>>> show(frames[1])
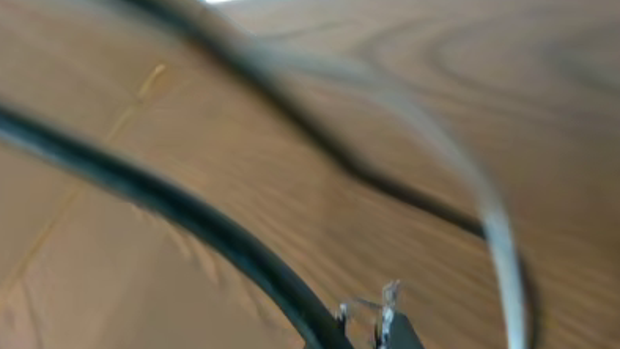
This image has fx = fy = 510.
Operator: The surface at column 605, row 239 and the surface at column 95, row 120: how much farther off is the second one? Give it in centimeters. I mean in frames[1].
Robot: 63.1
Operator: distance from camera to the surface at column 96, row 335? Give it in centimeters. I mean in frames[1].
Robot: 54.9
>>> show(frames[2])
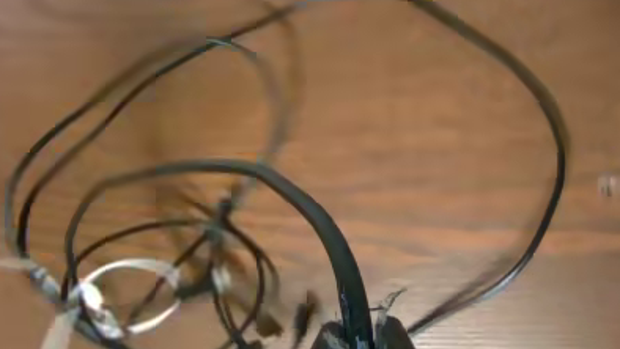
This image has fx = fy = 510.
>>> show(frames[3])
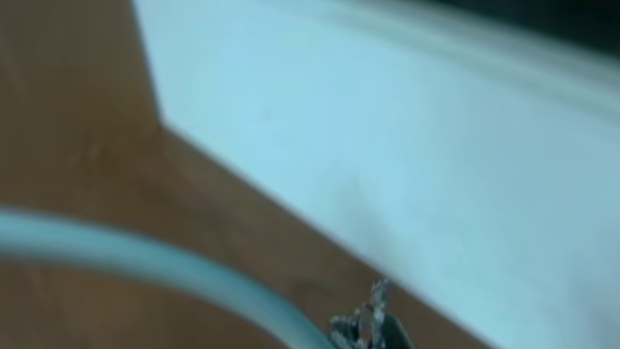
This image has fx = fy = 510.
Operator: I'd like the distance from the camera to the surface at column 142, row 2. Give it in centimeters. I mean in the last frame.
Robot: 91.4
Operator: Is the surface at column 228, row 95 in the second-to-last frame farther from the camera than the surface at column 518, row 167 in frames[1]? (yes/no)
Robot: yes
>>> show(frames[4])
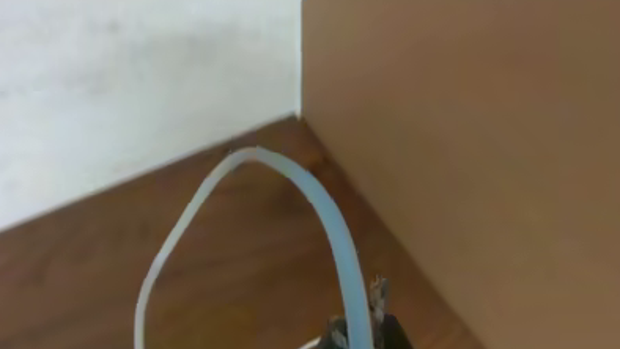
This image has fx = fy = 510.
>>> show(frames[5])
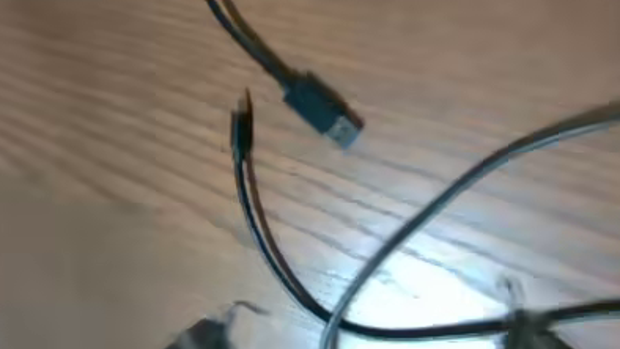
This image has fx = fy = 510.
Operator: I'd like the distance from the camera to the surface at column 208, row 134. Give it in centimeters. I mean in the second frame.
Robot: 41.3
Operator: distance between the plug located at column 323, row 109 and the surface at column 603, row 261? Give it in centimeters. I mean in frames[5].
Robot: 14.9
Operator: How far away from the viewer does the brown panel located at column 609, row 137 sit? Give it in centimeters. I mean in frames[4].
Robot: 22.7
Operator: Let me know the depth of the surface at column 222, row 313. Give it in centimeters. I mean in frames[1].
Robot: 42.0
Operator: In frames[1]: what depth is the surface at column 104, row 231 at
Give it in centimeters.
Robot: 69.2
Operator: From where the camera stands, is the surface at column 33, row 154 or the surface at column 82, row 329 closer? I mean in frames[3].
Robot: surface at column 82, row 329
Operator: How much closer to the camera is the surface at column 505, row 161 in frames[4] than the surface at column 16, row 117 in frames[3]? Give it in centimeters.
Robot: 59.5
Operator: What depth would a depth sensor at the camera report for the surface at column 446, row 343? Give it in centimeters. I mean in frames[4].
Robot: 40.0
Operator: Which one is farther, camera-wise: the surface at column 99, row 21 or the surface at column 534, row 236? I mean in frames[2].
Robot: surface at column 99, row 21
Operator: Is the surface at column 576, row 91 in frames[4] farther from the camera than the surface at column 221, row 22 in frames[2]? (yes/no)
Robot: no
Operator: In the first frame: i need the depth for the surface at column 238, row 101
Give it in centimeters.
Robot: 61.8
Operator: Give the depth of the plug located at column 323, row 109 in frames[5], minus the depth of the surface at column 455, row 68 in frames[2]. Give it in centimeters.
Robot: -8.1
